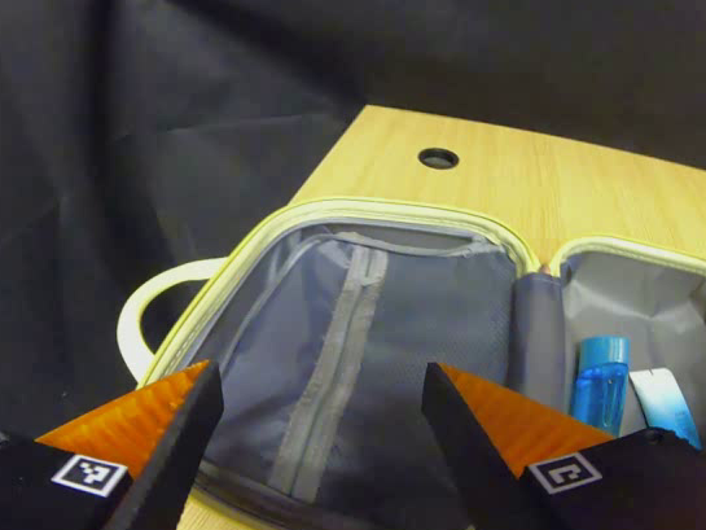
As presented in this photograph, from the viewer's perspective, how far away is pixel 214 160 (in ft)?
2.400

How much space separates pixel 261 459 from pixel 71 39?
2.203ft

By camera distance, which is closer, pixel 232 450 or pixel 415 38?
pixel 232 450

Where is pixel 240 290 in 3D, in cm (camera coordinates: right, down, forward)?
(-8.3, 2.4, 30.1)

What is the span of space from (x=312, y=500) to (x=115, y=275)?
2.263 ft

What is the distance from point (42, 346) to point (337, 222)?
634mm

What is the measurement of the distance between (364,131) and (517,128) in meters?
0.264

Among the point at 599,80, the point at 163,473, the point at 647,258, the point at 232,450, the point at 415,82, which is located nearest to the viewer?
the point at 163,473

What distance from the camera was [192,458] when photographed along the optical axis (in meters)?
0.103

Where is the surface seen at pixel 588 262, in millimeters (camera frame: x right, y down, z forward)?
(216, 6, 339)

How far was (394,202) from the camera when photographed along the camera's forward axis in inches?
14.25

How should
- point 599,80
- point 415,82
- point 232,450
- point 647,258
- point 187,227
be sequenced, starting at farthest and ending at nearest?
point 187,227, point 415,82, point 599,80, point 647,258, point 232,450

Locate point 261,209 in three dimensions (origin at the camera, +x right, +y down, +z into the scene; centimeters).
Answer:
(-18.5, -12.5, 81.4)

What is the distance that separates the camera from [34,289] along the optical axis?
55.1 cm

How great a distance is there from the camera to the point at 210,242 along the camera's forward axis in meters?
0.858

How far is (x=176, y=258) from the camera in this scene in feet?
2.844

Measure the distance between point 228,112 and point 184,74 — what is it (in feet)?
0.373

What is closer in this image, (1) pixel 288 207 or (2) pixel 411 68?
(1) pixel 288 207

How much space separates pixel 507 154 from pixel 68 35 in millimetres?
716

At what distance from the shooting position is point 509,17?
1.395ft

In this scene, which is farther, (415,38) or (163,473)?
(415,38)

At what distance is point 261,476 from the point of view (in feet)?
0.703

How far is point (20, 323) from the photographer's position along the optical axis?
0.535 m
